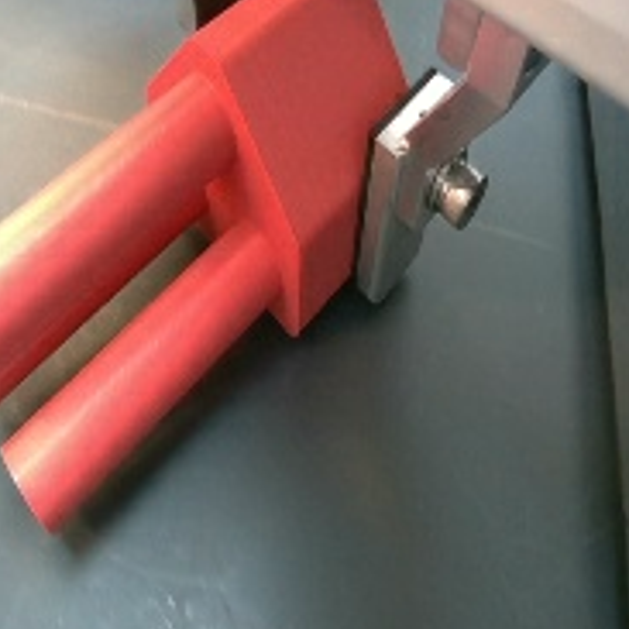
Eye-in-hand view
distance from camera to the spot at <280, 448>? 12.1cm
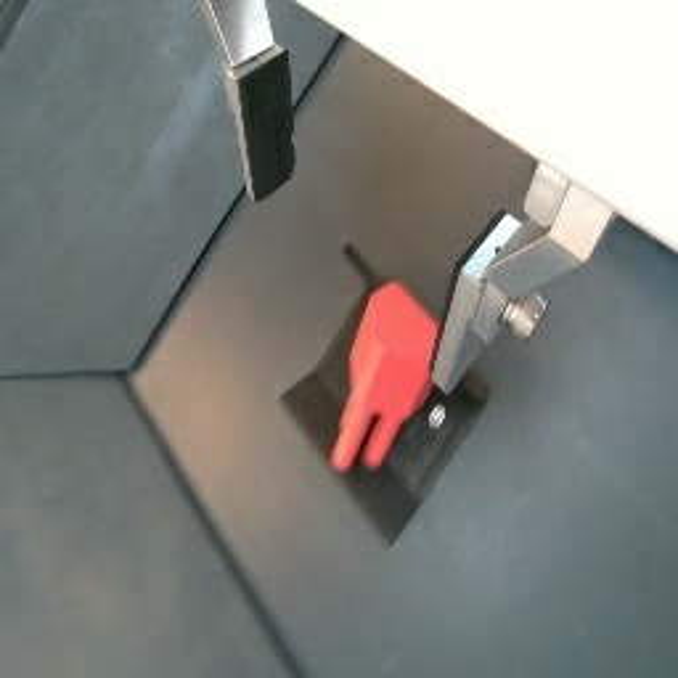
distance from camera to the spot at <231, 435>? 38.3cm
